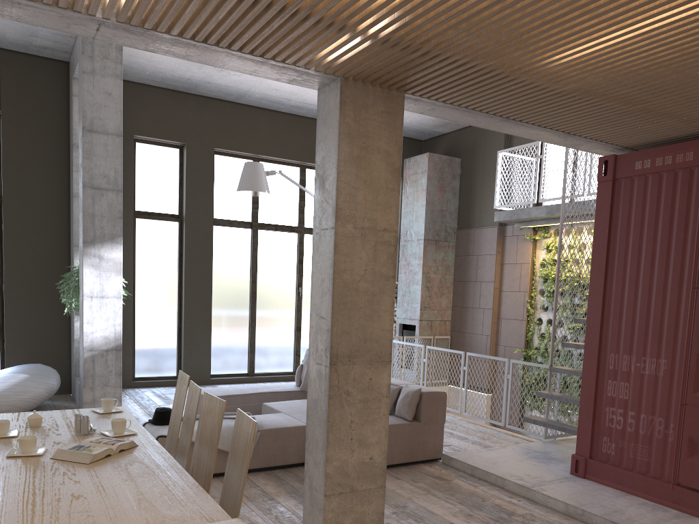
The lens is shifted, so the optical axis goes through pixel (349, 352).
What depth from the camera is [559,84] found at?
3.96 metres

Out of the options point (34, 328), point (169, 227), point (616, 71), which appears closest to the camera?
point (616, 71)

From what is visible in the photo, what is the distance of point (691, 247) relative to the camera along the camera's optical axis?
4961mm

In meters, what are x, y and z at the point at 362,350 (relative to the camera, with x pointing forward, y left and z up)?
(4.31, -0.10, 0.01)

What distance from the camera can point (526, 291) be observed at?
10.6m

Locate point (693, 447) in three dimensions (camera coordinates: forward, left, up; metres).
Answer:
(4.95, -2.85, -0.79)

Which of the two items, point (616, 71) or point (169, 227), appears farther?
point (169, 227)

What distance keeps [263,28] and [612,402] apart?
14.4ft

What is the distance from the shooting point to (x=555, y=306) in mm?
7149

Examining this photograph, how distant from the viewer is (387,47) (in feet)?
11.4

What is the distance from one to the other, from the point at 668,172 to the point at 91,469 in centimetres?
502

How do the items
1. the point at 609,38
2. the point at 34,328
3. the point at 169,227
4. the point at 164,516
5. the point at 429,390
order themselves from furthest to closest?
the point at 169,227
the point at 34,328
the point at 429,390
the point at 609,38
the point at 164,516

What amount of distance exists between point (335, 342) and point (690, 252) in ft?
10.3

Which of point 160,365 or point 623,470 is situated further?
point 160,365

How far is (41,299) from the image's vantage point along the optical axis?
9.26 metres

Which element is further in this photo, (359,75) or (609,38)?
(359,75)

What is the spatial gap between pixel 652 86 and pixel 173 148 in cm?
850

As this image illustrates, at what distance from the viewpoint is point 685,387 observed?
5030mm

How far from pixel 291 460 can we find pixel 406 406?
53.0 inches

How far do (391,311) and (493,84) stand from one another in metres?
1.68

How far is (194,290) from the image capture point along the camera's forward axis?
10.8m

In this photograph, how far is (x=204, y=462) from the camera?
3.54 meters

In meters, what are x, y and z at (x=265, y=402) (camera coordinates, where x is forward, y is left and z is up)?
(7.30, 1.02, -0.62)
